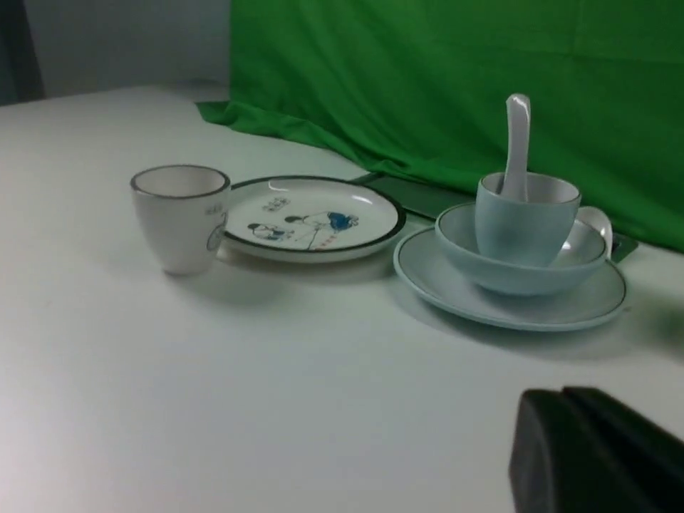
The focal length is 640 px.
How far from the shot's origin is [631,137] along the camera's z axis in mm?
616

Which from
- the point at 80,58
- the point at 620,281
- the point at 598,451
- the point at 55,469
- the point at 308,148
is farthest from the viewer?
the point at 80,58

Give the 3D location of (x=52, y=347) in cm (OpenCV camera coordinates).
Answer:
(-19.1, 6.0, 42.4)

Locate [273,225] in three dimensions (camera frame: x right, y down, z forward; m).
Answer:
(-0.064, -0.029, 0.602)

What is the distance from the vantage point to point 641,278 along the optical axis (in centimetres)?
55.9

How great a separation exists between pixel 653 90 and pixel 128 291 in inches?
19.17

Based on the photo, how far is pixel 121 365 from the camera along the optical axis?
16.16 inches

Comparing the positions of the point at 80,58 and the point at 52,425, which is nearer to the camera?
the point at 52,425

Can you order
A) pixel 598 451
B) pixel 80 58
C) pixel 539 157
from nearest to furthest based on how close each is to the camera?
pixel 598 451 → pixel 539 157 → pixel 80 58

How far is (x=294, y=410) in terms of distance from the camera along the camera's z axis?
0.381m

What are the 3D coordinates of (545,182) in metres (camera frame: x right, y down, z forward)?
(0.160, -0.059, 0.515)

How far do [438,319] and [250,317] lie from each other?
0.140 meters

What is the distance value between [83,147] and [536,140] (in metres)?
0.536

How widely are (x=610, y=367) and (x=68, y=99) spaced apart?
0.884 meters

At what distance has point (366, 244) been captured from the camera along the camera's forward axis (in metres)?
0.541

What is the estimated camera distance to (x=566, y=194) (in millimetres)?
502

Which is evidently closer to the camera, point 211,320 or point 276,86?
point 211,320

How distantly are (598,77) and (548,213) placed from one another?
0.223m

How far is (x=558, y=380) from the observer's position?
0.423 metres

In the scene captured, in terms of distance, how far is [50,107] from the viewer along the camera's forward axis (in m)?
0.955

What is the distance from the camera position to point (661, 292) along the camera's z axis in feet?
1.769

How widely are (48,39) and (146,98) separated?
0.373 meters

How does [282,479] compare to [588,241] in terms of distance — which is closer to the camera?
[282,479]
